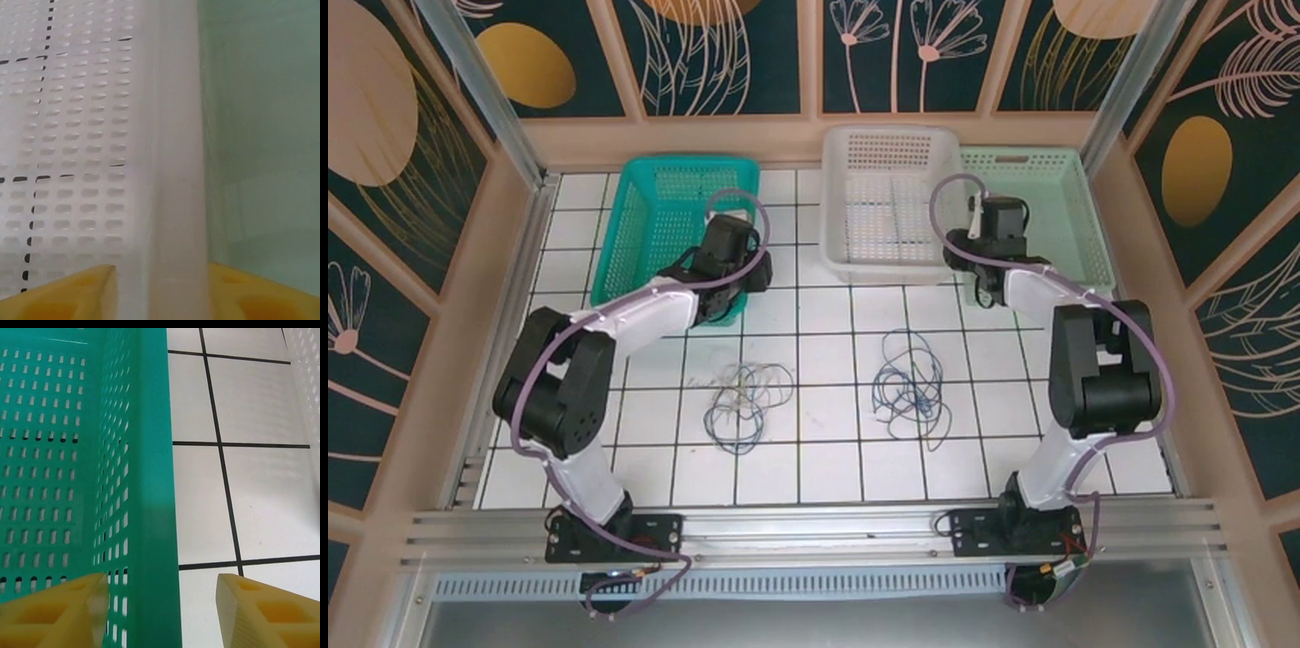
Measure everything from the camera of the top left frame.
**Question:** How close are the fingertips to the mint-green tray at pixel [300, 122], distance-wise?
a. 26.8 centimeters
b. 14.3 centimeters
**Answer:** b

